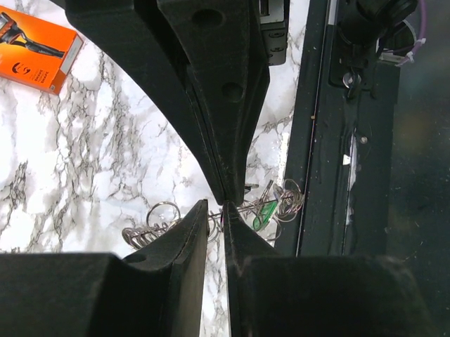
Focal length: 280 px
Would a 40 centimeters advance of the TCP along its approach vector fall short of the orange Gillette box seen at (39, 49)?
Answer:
No
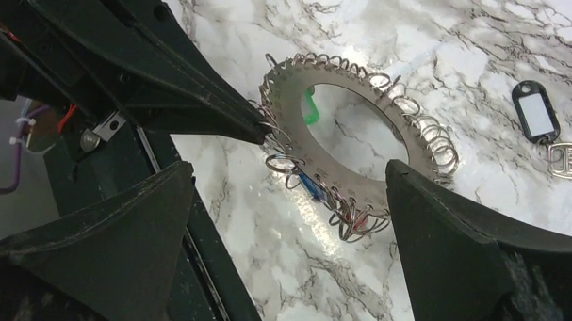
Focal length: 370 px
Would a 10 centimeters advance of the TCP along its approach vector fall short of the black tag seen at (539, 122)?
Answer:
No
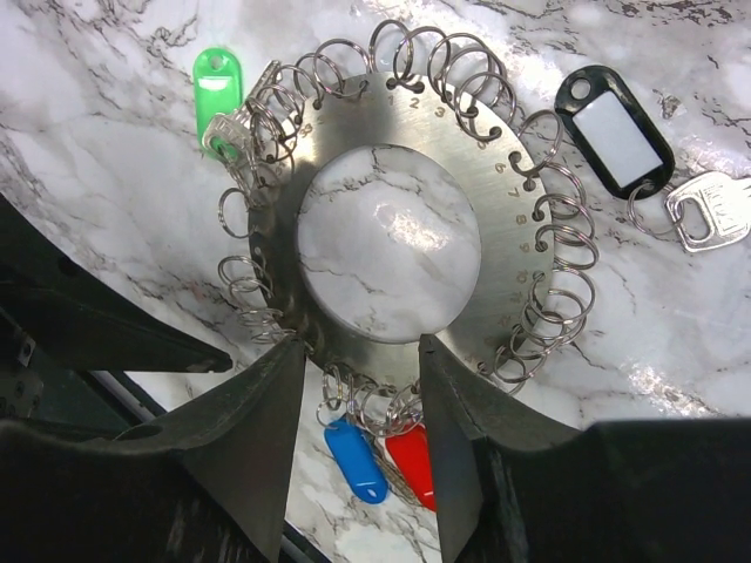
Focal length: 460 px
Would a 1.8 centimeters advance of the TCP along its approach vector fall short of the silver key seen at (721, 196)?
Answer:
Yes
